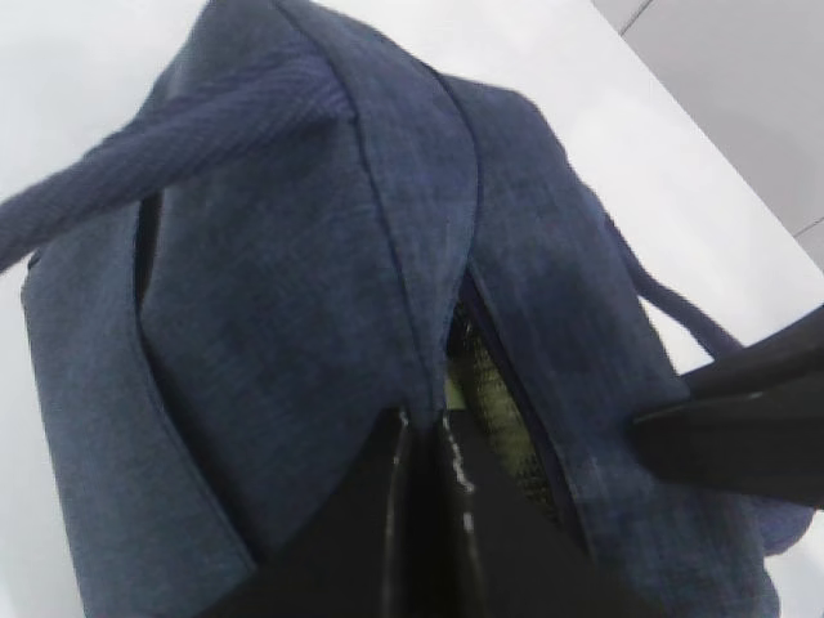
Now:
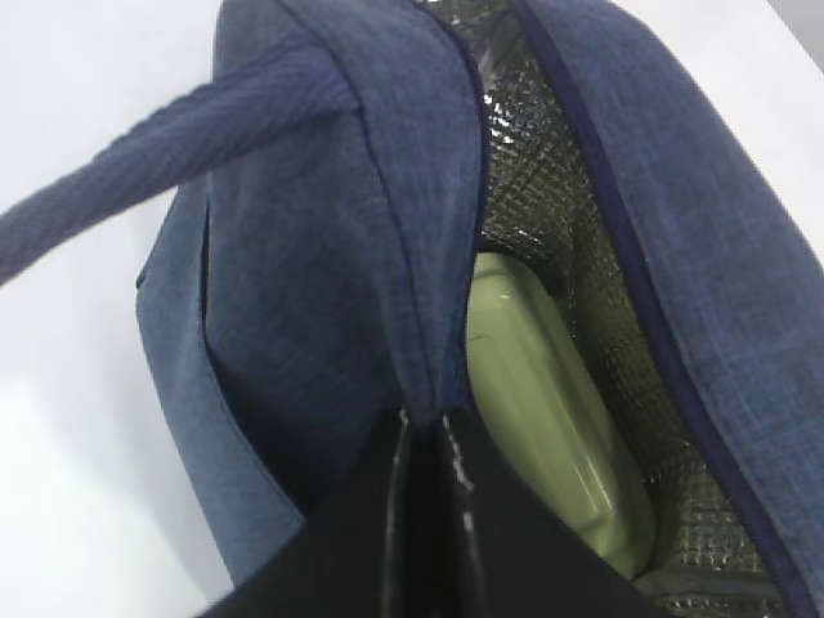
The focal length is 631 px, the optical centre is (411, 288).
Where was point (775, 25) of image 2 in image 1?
[639, 80]
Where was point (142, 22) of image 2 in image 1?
[41, 112]
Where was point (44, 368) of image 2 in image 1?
out of view
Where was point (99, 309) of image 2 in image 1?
[4, 385]
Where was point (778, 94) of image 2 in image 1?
[643, 142]
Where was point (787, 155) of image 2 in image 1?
[654, 195]
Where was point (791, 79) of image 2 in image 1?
[655, 127]
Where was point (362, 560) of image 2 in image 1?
on the gripper
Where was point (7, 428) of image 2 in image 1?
out of view
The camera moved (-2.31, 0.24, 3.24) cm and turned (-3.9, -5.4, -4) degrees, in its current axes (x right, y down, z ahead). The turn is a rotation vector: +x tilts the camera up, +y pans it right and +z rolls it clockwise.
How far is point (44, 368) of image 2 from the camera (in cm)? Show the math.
Same point in image 1: out of view, so can't triangulate
Estimated depth: about 23.6 cm
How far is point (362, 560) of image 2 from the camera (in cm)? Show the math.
Same point in image 1: it moves with the camera, so can't triangulate
Estimated depth: about 7.4 cm
